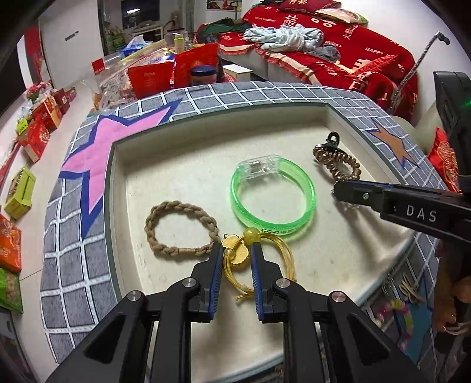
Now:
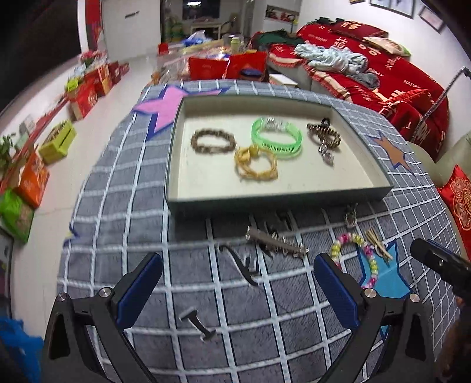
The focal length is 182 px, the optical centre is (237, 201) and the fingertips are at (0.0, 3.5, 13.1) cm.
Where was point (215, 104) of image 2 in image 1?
[165, 140]
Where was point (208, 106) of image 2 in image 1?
[155, 147]
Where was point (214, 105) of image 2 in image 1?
[163, 142]
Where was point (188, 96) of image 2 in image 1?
[121, 138]
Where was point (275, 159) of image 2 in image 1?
[287, 247]
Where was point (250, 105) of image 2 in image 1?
[216, 128]
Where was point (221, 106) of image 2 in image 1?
[174, 140]
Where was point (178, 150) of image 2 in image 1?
[128, 253]
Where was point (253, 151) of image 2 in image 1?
[249, 240]
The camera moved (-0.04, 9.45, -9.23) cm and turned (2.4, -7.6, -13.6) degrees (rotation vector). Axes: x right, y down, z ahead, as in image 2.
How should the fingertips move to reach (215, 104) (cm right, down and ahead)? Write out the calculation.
In image 1: (165, 140)
Lens distortion: too large to triangulate
Estimated depth ≈ 27.3 cm
Right of the camera ≈ -3.6 cm
Down from the camera ≈ -16.4 cm
From the fingertips = (right, down, depth) − fingertips = (-3.6, -16.4, 27.3) − (0.0, 3.5, 13.1) = (-3.6, -19.9, 14.2) cm
Is that point where the fingertips would close? no
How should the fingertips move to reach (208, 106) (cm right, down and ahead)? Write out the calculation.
In image 1: (155, 147)
Lens distortion: too large to triangulate
Estimated depth ≈ 27.3 cm
Right of the camera ≈ -4.9 cm
Down from the camera ≈ -15.9 cm
From the fingertips = (right, down, depth) − fingertips = (-4.9, -15.9, 27.3) − (0.0, 3.5, 13.1) = (-4.9, -19.4, 14.2) cm
Is that point where the fingertips would close? no
